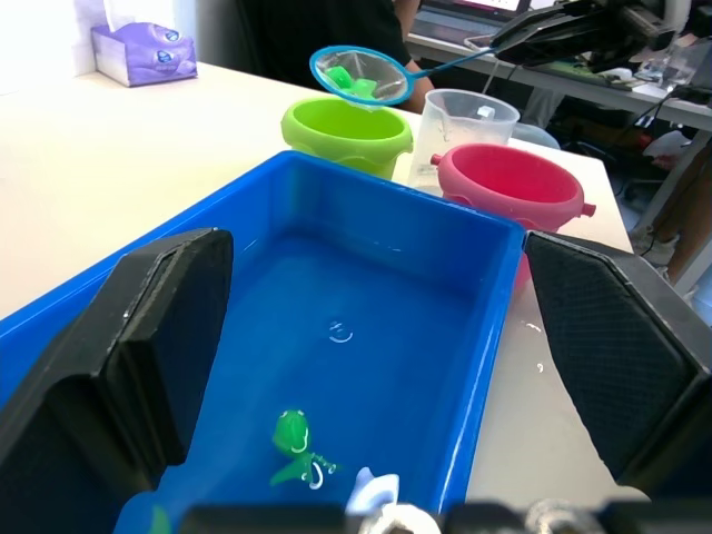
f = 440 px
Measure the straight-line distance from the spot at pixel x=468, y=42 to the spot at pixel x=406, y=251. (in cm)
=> 108.7cm
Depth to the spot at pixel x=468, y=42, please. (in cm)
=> 120.3cm
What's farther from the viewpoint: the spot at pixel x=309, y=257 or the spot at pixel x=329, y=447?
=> the spot at pixel x=309, y=257
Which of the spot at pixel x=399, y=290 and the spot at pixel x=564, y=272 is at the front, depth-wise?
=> the spot at pixel x=564, y=272
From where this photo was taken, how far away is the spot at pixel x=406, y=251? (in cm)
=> 34.0cm
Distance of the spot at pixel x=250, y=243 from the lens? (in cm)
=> 33.8cm
